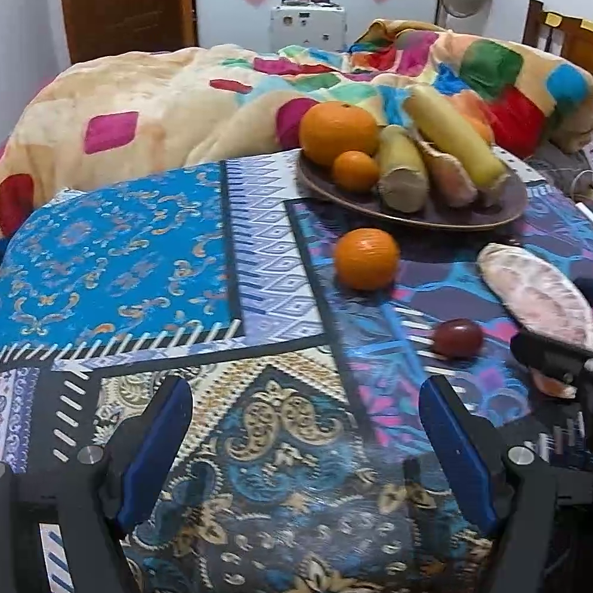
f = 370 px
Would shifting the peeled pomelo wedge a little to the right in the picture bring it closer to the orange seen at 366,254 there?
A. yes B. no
B
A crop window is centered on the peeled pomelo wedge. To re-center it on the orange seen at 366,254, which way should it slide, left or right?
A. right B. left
B
